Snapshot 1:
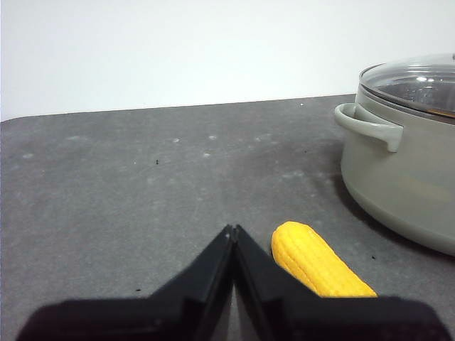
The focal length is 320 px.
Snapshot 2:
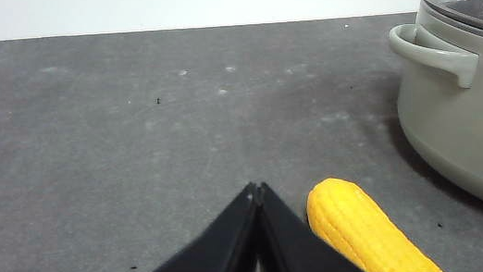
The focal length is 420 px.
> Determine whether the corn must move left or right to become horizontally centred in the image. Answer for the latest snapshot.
left
